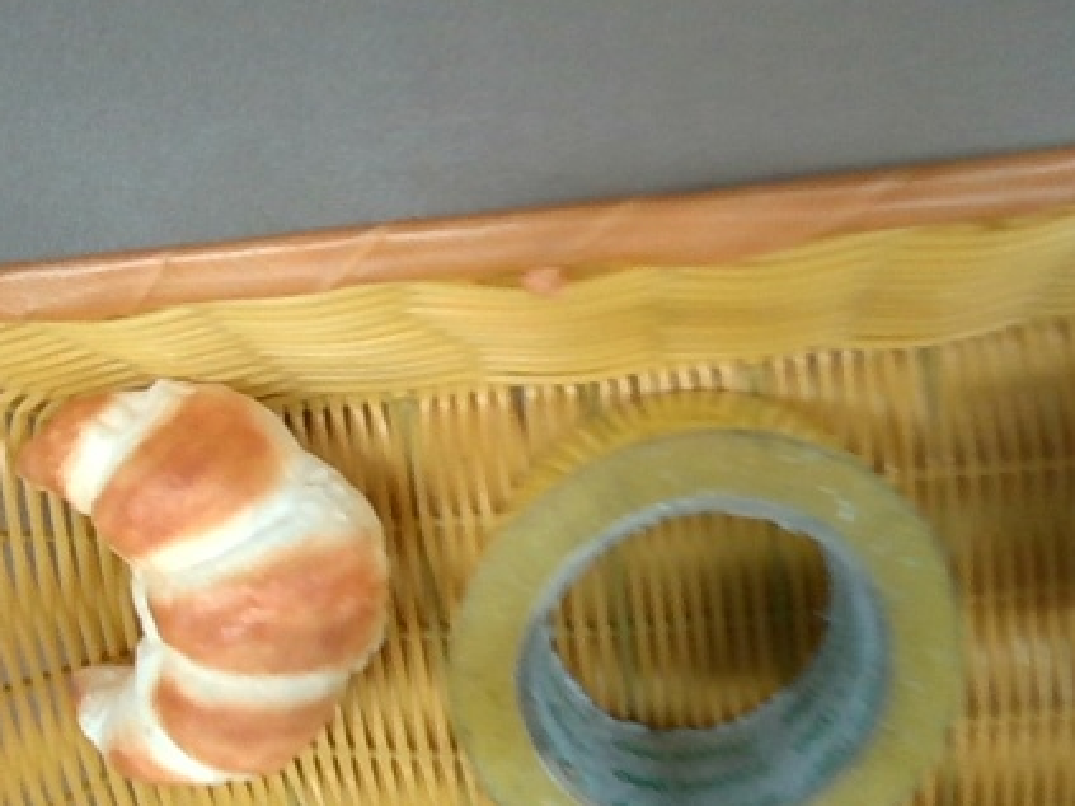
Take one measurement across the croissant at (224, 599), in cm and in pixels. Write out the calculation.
Real size ≈ 9.3 cm
Edge pixels: (170, 383), (267, 772)
Apparent size = √((267 − 170)² + (772 − 383)²) = 401 px
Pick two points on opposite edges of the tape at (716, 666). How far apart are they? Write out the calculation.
Real size ≈ 11.0 cm
Edge pixels: (514, 515), (900, 805)
Apparent size = √((900 − 514)² + (805 − 515)²) = 483 px
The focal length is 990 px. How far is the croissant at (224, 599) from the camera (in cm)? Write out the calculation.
Distance = focal length × real size ÷ apparent size = 990 × 9.3 ÷ 401 = 23.0 cm
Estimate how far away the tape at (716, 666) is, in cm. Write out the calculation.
Distance = focal length × real size ÷ apparent size = 990 × 11.0 ÷ 483 = 22.5 cm
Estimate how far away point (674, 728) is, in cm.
27.1
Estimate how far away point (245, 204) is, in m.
0.241
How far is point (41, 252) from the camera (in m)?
0.244
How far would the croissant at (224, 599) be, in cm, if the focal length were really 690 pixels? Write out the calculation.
Distance = focal length × real size ÷ apparent size = 690 × 9.3 ÷ 401 = 16.0 cm
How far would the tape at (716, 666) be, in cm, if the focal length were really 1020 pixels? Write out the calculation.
Distance = focal length × real size ÷ apparent size = 1020 × 11.0 ÷ 483 = 23.2 cm
